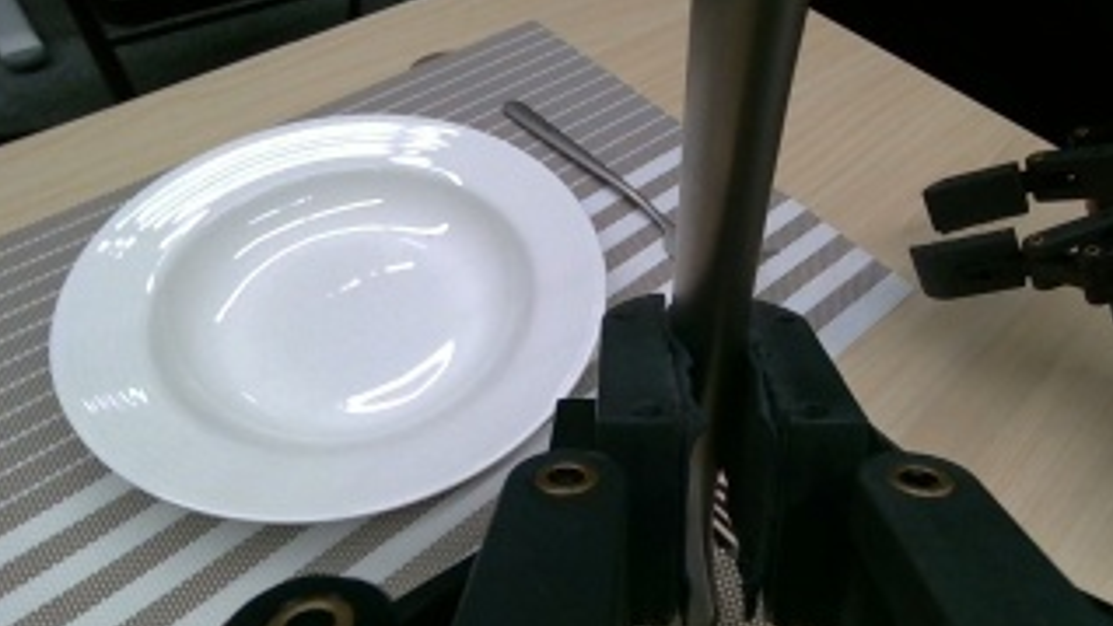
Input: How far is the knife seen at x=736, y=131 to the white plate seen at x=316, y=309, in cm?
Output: 29.9
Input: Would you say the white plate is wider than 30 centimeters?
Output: No.
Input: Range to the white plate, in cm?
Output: 33.2
